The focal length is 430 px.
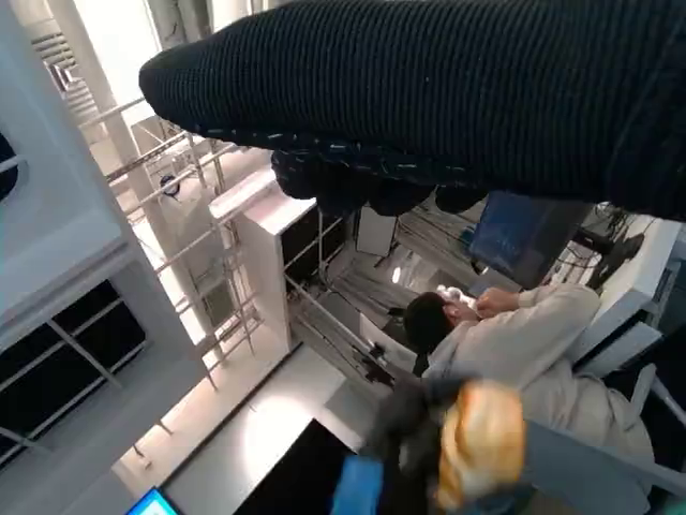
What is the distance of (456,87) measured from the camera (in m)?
0.063

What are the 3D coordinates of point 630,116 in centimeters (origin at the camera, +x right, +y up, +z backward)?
(3.7, 1.8, -5.5)

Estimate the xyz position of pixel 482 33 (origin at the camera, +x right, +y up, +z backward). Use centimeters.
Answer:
(2.0, 3.2, -6.1)

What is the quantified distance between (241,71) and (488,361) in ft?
3.902

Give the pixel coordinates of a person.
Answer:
(515, 334)

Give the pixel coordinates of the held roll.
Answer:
(479, 444)

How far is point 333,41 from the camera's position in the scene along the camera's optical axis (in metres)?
0.068

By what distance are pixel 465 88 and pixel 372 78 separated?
1.4 cm

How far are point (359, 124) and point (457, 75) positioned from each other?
0.65 inches

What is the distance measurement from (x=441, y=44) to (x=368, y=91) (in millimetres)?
13

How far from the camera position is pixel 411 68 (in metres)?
0.065

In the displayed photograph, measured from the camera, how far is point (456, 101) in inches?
2.50

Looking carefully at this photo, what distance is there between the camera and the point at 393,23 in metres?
0.066

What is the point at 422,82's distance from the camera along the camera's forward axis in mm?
64

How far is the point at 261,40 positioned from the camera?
73mm

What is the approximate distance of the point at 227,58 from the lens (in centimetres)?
7.5
